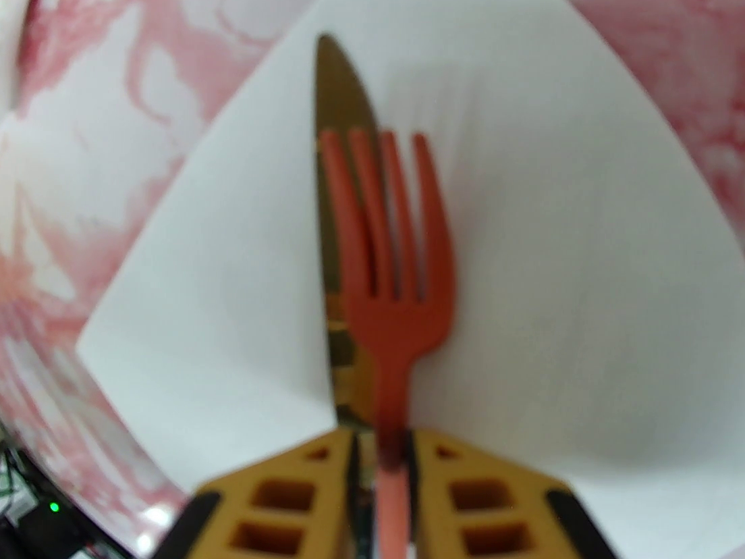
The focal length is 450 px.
The hand-frame displacement from the fingertips to the orange-red plastic fork is 0.0 inches to the right, 1.3 inches up and 0.6 inches forward.
I need to move sideways to line up with the white paper napkin at [613, 356], and the move is 1.7 inches to the right.
In the wrist view, the vertical jog that puts the tool tip in line with the white paper napkin at [613, 356] is 1.0 inches up.
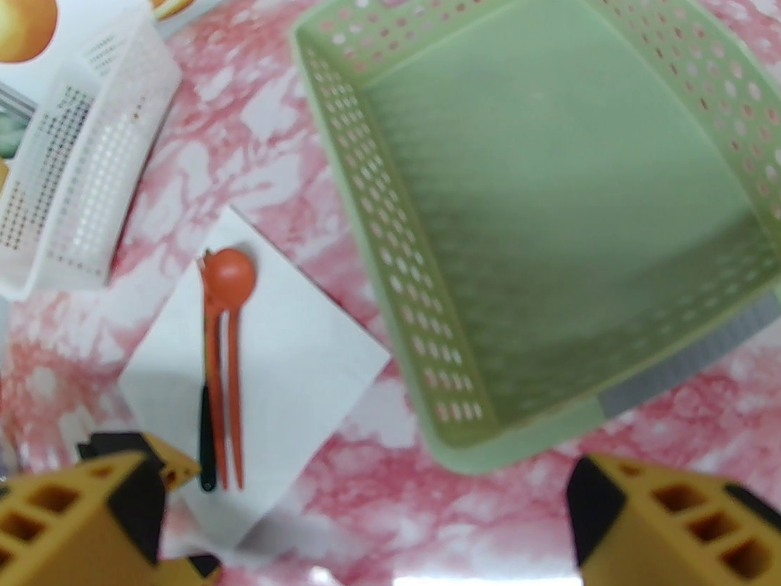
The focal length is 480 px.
The hand-frame displacement from the fingertips to the green basket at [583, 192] is 4.8 inches to the right, 0.3 inches up and 7.0 inches forward.
I need to move sideways to line up with the paper at [310, 363], and the move is 1.5 inches to the left.
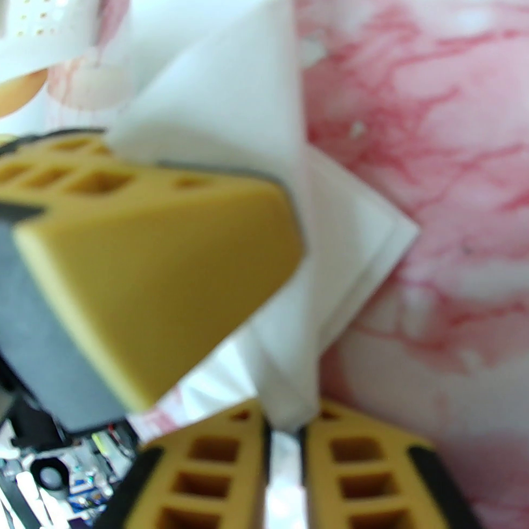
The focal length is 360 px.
The hand-frame displacement from the fingertips to the white napkin at [217, 71] is 0.5 inches to the left, 3.3 inches up and 0.0 inches back.
